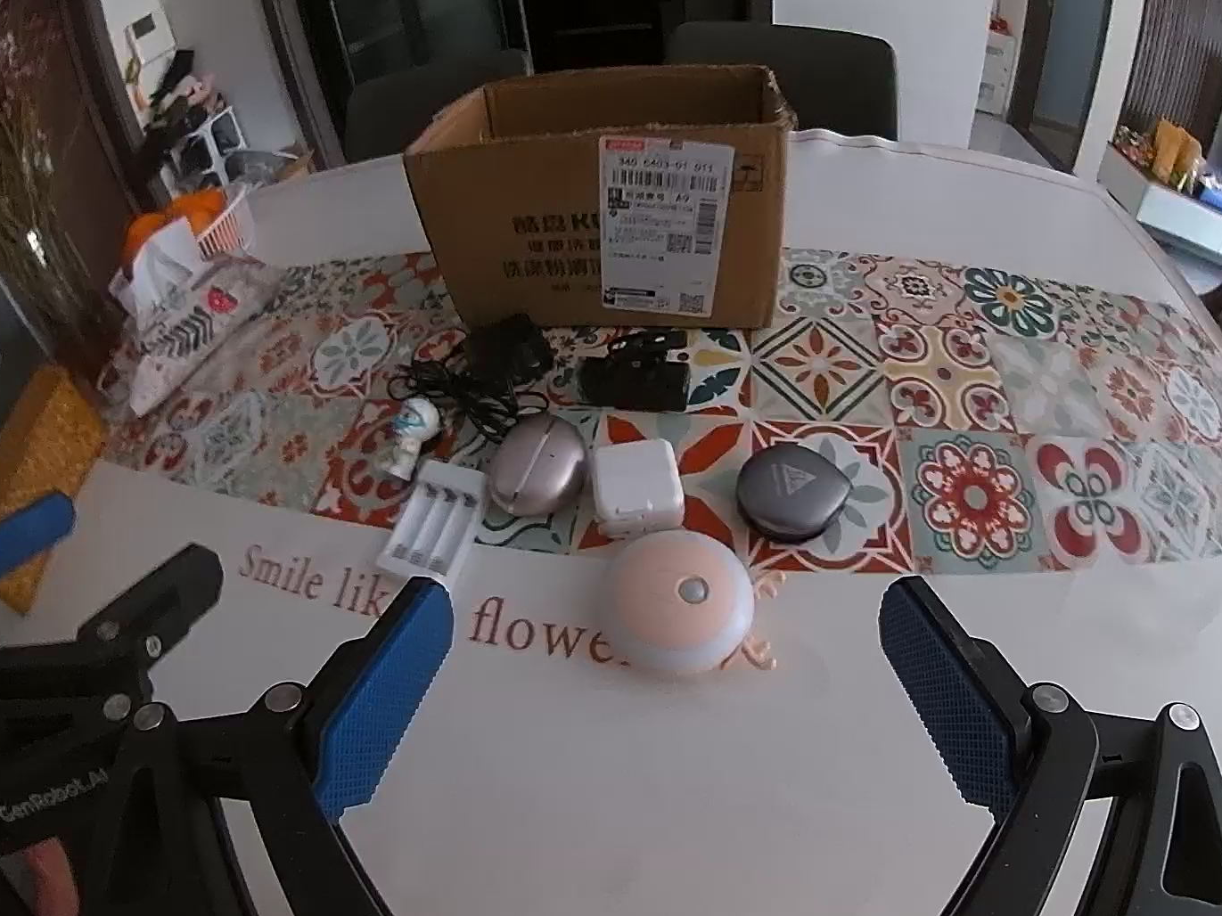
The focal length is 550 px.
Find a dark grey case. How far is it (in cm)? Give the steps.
Location: (790, 495)
Endpoints: (745, 461), (833, 522)
Span in the image = √((833 - 745)² + (522 - 461)²) = 107 px
True span ≈ 5.6 cm
Depth = focal length × true span / span in the image = 550 × 5.6 / 107 = 28.8 cm
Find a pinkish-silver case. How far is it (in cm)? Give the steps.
Location: (536, 474)
Endpoints: (514, 515), (562, 419)
Span in the image = √((562 - 514)² + (515 - 419)²) = 107 px
True span ≈ 6.1 cm
Depth = focal length × true span / span in the image = 550 × 6.1 / 107 = 31.4 cm
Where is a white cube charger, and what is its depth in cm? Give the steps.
Location: (636, 493)
Endpoints: (592, 497), (679, 480)
Span in the image = √((679 - 592)² + (497 - 480)²) = 89 px
True span ≈ 4.4 cm
Depth = focal length × true span / span in the image = 550 × 4.4 / 89 = 27.2 cm
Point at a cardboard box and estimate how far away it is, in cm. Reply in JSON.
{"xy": [514, 241], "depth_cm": 33.4}
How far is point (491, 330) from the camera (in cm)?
36.3
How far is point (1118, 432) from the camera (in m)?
0.30
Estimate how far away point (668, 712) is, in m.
0.23
